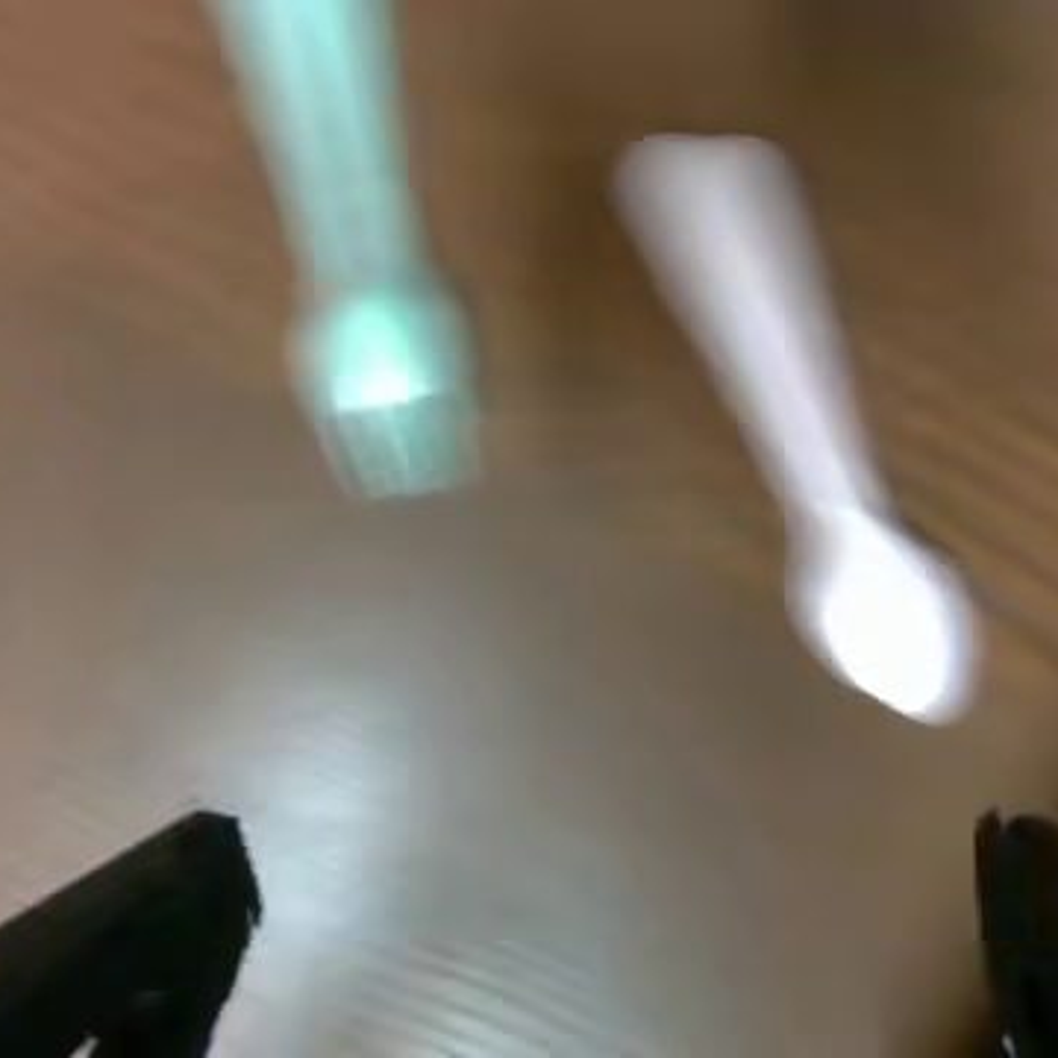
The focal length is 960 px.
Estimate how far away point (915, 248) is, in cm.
23.9
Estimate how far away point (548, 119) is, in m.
0.23
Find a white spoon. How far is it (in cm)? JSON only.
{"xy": [718, 221], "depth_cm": 23.4}
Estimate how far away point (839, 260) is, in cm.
23.8
